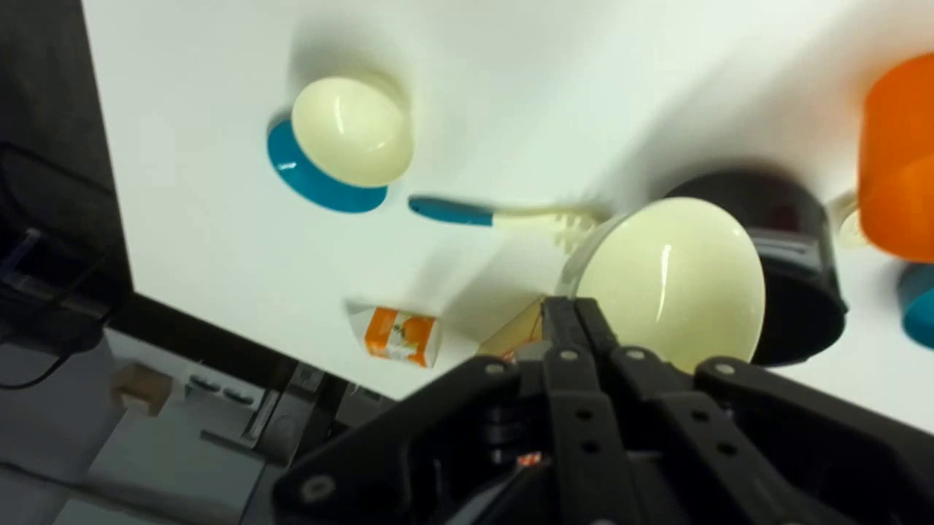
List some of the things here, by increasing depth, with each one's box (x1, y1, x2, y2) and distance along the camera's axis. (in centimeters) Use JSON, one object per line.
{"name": "orange cup", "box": [858, 54, 934, 262], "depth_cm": 24.5}
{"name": "black pot", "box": [666, 168, 847, 365], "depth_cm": 28.8}
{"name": "white bowl", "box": [291, 76, 414, 187], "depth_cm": 37.8}
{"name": "blue and white spatula", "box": [409, 196, 602, 253], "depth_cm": 40.5}
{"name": "blue saucer", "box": [267, 120, 387, 213], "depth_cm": 44.2}
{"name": "orange juice carton", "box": [350, 307, 441, 368], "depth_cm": 58.1}
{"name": "cardboard box", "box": [111, 363, 173, 416], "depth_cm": 218.2}

